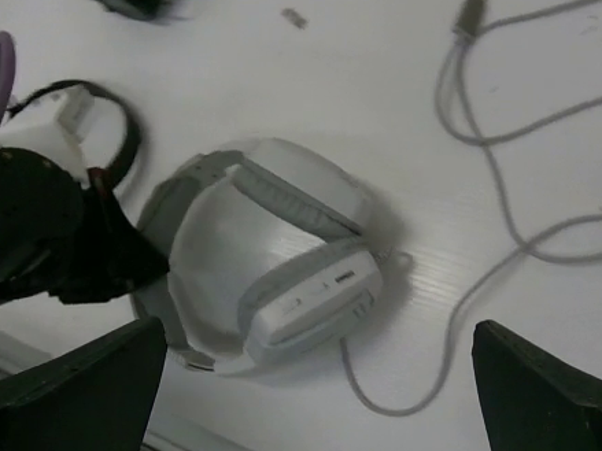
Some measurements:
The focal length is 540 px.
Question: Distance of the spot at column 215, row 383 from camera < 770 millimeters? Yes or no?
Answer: yes

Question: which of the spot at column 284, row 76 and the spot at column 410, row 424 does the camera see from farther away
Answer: the spot at column 284, row 76

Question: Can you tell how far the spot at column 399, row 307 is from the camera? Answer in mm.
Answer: 422 millimeters

